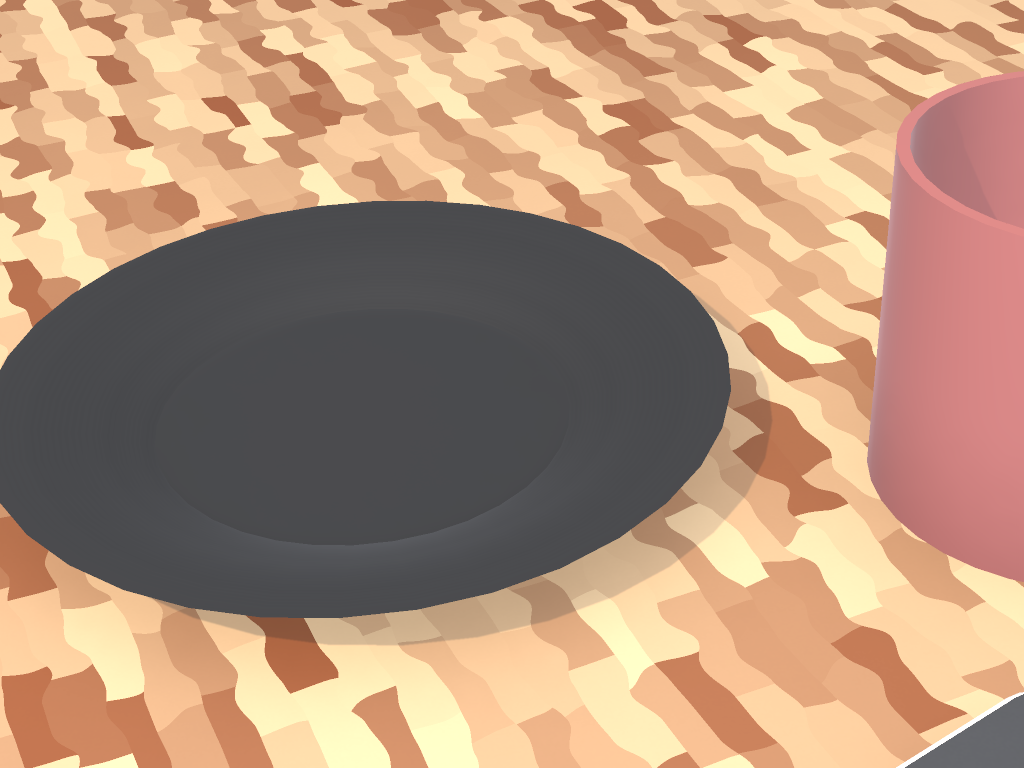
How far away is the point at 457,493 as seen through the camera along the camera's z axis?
0.412 m

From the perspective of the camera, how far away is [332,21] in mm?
677

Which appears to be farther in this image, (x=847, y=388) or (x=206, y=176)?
(x=206, y=176)

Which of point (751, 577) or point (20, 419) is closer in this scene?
point (751, 577)

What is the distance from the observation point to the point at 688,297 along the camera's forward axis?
458 millimetres

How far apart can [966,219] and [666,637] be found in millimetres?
108

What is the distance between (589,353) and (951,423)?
110mm

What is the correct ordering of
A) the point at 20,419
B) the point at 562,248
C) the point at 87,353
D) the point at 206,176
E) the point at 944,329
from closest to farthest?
the point at 944,329
the point at 20,419
the point at 87,353
the point at 562,248
the point at 206,176

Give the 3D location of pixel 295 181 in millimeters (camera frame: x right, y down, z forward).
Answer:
(-71, -66, 562)

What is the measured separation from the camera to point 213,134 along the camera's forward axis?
59.5cm

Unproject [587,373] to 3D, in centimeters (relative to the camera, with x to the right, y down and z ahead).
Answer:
(2.0, -0.3, 44.8)

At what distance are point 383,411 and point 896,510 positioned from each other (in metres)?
0.131

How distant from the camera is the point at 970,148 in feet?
1.345

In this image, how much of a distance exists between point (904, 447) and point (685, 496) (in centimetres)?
5.4

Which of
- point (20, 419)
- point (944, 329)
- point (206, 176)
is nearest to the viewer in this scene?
point (944, 329)

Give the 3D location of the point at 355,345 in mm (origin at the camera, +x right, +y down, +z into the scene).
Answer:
(-43, -10, 469)

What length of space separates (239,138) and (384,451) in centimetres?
20.2

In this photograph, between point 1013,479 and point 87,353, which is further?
point 87,353

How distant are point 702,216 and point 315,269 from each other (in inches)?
4.83

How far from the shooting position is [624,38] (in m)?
0.652

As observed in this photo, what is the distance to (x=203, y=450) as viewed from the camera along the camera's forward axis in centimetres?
43.1

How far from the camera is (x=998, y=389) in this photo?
36.2 cm

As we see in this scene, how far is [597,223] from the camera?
1.740 ft
